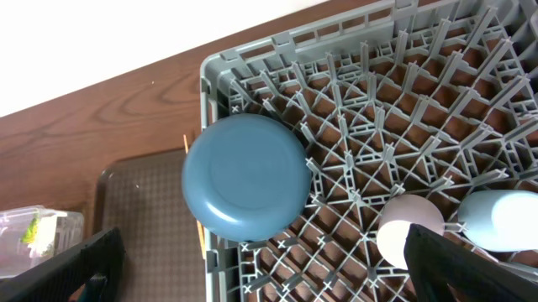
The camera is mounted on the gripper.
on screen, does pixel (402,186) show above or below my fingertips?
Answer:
above
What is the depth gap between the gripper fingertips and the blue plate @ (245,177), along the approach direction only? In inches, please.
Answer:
10.1
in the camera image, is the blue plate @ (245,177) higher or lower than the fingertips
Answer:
higher
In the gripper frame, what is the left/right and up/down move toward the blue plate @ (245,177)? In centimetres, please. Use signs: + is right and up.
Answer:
-3.0, -12.1
